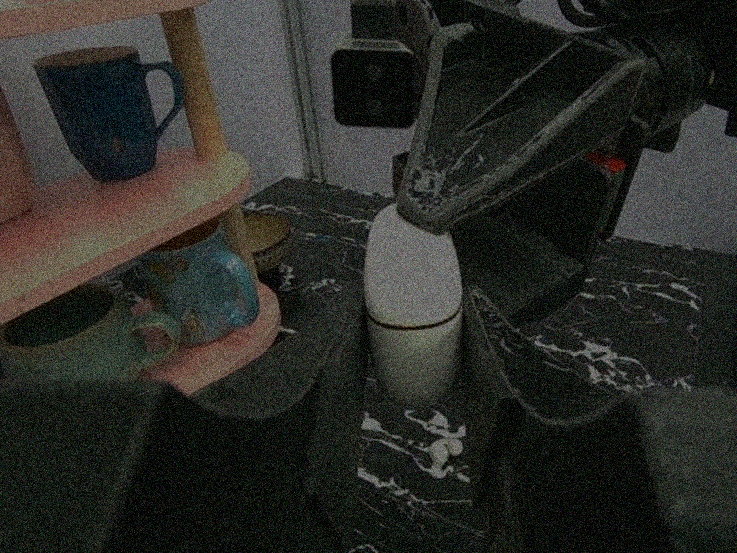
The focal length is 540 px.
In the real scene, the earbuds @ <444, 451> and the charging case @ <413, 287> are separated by 37.6 cm, point to point.
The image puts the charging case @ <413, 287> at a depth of 11.9 cm.
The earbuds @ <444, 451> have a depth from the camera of 45.2 cm.
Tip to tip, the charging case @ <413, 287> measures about 4.2 cm.
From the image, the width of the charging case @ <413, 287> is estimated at 2.2 cm.
